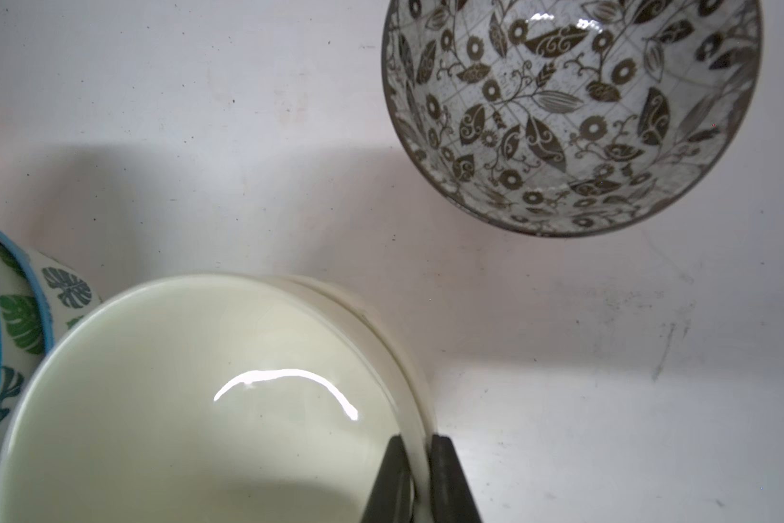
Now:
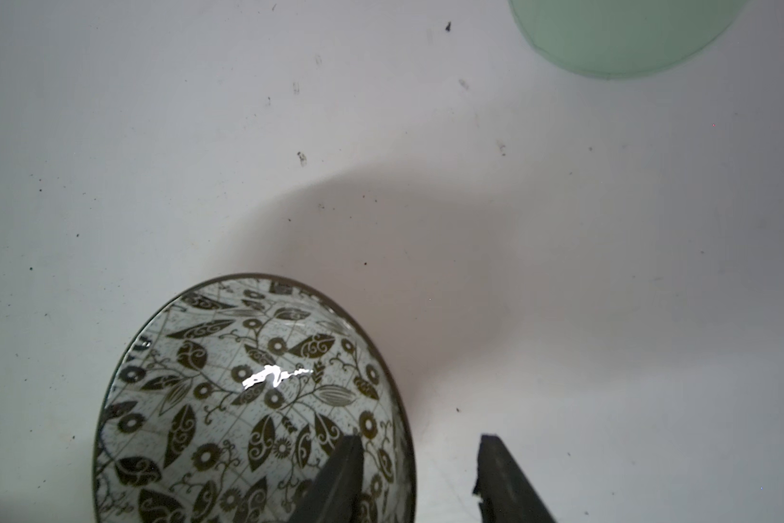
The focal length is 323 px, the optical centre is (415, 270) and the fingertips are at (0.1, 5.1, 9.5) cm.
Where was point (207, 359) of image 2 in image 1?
[466, 3]
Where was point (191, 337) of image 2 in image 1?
out of view
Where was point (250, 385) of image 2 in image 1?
[475, 66]
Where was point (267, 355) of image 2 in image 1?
[502, 40]
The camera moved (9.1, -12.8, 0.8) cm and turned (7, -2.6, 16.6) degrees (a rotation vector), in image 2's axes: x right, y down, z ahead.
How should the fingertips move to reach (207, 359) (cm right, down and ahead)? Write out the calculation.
Match in image 1: (466, 3)
Lens distortion: small
With the camera's turn undone = (466, 3) rotated by (-7, 2.6, -16.6) degrees = (409, 58)
Shift in y = 58 − 359 = -301 px
Pixels from centre = 58 − 270 = -212 px
Depth = (focal length × move down − pixels from centre × move ahead) ÷ shift = (323 × (-12.8) − (-212) × 0.8) ÷ (-301) = (-4134.4 − (-169.6)) ÷ (-301) = -3964.8 ÷ (-301) = 13.2 cm
Right of the camera ≈ -8.5 cm
Down from the camera ≈ 3.4 cm
Offset = (right, down, depth) − fingertips = (-8.5, 3.4, 13.2) − (0.1, 5.1, 9.5) = (-8.6, -1.7, 3.7) cm
Between the fingers? no
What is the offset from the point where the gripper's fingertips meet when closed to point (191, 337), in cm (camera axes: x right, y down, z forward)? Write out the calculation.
Match in image 1: out of view, so can't triangulate
Estimated depth ≈ 12.8 cm
Right of the camera ≈ -8.9 cm
Down from the camera ≈ 2.5 cm
Offset = (right, down, depth) − fingertips = (-8.9, 2.5, 12.8) − (0.1, 5.1, 9.5) = (-9.0, -2.6, 3.3) cm
Between the fingers? no
